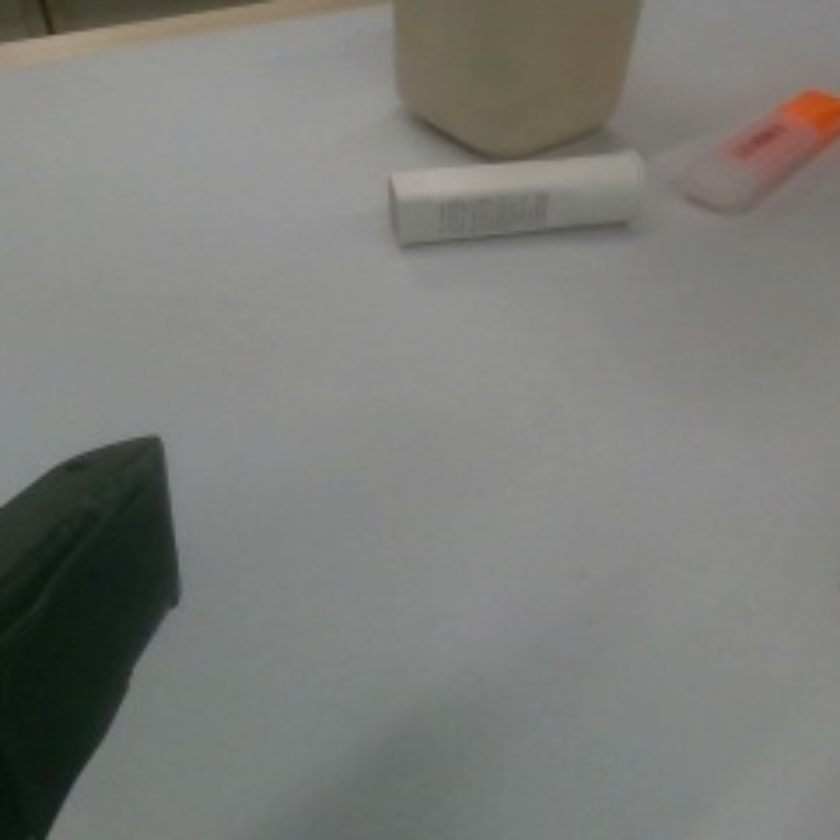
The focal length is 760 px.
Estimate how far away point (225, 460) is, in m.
0.192
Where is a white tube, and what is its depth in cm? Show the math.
Pixel: (495, 201)
Endpoints: (394, 209), (641, 186)
Apparent size = √((641 − 394)² + (209 − 186)²) = 248 px
Physical size ≈ 8.7 cm
Distance from the camera = focal length × physical size / apparent size = 760 × 8.7 / 248 = 26.7 cm
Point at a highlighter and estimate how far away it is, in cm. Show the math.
Pixel: (740, 173)
Endpoints: (754, 128), (787, 178)
Apparent size = √((787 − 754)² + (178 − 128)²) = 60 px
Physical size ≈ 2.4 cm
Distance from the camera = focal length × physical size / apparent size = 760 × 2.4 / 60 = 30.4 cm
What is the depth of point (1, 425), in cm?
19.7
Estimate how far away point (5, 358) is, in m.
0.215
